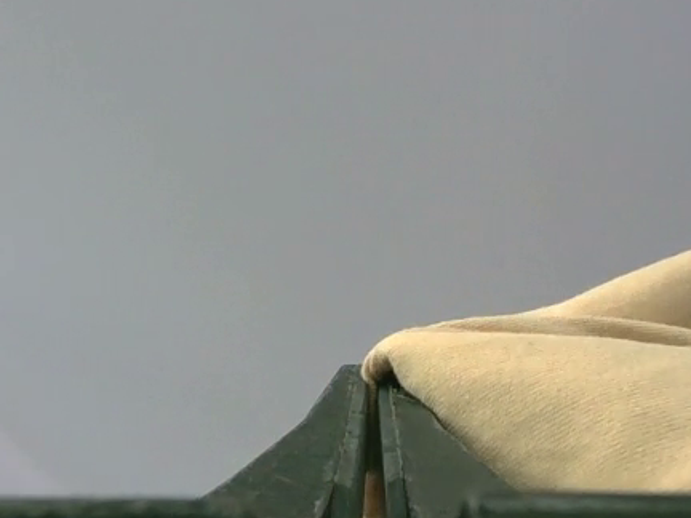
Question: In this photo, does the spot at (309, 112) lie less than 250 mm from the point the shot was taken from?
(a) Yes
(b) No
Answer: b

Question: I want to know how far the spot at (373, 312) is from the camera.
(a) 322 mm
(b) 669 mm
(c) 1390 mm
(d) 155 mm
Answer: b

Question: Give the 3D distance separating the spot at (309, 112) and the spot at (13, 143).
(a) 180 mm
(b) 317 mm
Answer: b

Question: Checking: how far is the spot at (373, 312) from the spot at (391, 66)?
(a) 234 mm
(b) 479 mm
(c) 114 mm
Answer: a

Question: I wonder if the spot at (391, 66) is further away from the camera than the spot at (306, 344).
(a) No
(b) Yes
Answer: a

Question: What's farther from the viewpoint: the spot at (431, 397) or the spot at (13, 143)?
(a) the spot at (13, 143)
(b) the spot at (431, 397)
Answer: a

